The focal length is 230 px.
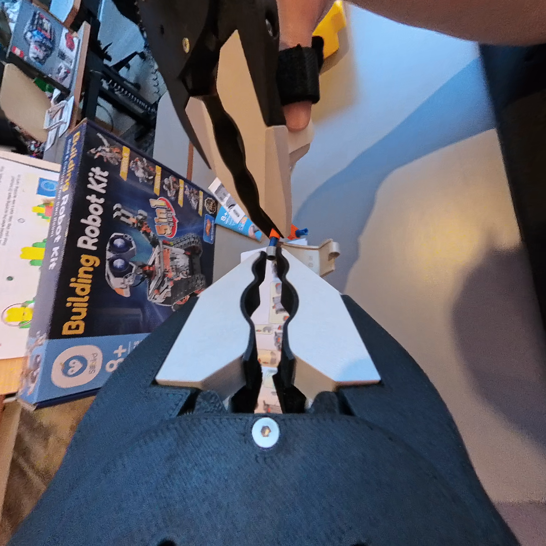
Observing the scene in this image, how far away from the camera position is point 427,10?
175mm

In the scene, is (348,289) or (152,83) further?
(152,83)

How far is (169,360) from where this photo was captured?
7.0 centimetres

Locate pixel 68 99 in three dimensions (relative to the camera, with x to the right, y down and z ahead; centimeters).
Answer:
(-127.4, -108.0, 142.5)

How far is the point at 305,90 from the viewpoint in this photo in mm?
122

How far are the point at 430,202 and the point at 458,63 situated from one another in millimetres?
168

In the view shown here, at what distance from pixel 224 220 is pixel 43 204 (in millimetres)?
274

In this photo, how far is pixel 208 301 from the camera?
0.306ft

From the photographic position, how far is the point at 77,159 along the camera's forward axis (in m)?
0.268

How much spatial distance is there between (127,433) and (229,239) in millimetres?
392

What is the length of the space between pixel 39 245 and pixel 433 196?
531 mm

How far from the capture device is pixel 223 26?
0.106 m

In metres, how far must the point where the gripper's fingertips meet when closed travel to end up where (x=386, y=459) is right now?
0.121

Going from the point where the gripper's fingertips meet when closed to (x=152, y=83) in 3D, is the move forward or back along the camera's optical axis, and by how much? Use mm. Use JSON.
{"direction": "forward", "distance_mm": 2258}

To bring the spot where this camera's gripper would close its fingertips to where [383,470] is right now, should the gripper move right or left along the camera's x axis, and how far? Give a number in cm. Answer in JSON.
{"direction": "right", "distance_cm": 2.2}

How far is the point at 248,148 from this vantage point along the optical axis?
0.128 metres

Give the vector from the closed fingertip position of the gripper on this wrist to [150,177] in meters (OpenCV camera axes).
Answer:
(-0.181, -0.127, 0.187)

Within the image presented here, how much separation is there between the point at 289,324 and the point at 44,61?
2232 mm

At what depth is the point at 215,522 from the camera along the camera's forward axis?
0.039 metres

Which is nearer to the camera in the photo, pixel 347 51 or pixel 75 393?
pixel 75 393

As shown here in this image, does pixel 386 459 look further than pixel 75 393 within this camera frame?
No

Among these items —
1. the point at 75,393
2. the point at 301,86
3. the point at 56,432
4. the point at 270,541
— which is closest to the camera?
the point at 270,541

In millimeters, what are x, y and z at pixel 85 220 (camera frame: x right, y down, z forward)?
(-218, -61, 266)

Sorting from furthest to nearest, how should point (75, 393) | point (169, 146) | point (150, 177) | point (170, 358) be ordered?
point (169, 146) → point (150, 177) → point (75, 393) → point (170, 358)

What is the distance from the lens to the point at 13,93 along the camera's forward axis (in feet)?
4.100

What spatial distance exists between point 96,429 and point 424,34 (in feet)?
1.575

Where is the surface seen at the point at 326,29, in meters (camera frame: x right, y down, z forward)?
(0.077, -0.349, 0.328)
